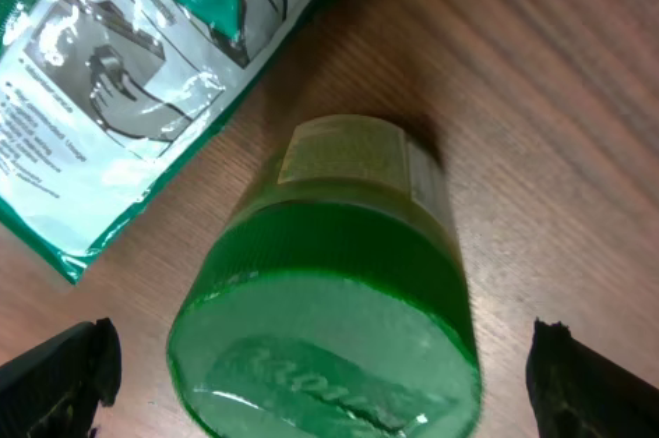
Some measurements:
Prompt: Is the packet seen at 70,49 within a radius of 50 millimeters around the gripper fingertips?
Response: no

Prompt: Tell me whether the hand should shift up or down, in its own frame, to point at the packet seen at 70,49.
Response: up

